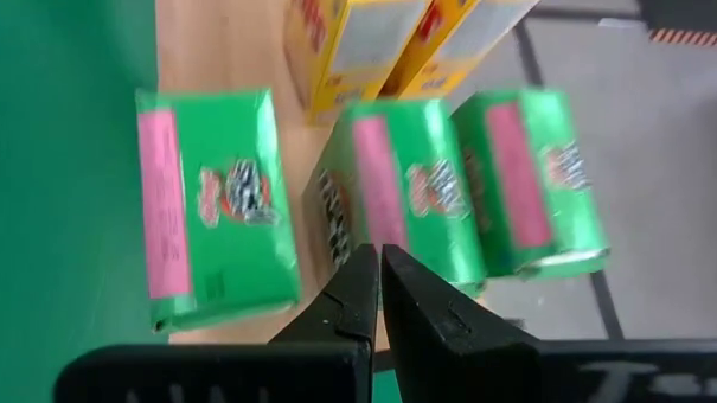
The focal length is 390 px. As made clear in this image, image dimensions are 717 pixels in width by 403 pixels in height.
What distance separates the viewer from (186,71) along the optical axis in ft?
0.819

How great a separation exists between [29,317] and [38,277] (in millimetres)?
26

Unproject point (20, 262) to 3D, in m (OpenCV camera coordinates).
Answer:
(-0.237, 0.043, 0.263)

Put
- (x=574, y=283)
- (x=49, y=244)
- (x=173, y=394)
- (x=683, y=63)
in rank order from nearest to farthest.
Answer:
1. (x=173, y=394)
2. (x=49, y=244)
3. (x=574, y=283)
4. (x=683, y=63)

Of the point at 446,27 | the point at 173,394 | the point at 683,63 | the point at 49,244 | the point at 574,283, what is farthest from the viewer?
the point at 683,63

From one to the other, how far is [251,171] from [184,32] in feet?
0.626

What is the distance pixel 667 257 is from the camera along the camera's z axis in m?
1.555

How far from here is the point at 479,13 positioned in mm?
183

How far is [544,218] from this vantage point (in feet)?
0.463

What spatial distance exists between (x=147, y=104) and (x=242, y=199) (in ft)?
0.138

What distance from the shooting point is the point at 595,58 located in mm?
1771

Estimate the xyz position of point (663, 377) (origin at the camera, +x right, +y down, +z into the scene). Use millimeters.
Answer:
(28, 16, 36)

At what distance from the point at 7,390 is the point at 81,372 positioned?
31.2cm

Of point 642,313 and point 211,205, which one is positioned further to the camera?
point 642,313

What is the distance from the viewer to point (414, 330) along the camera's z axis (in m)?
0.072

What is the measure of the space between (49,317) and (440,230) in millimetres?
282

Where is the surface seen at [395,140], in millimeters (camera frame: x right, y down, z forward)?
(13, -21, 136)

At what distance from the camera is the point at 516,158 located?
147mm

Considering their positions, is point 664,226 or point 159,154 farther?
point 664,226

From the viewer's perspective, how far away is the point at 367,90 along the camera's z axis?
232 millimetres

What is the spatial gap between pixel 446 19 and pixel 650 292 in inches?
68.24

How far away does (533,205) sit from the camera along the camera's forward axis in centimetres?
14.3

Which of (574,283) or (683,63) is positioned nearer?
(574,283)
